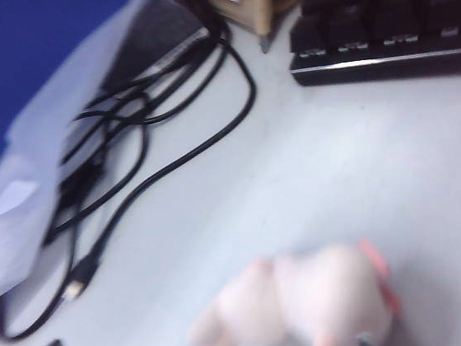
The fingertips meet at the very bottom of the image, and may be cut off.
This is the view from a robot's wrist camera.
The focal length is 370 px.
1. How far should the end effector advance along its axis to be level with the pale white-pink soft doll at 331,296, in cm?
2.1 cm
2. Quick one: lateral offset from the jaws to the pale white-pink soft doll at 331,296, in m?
right 0.036 m
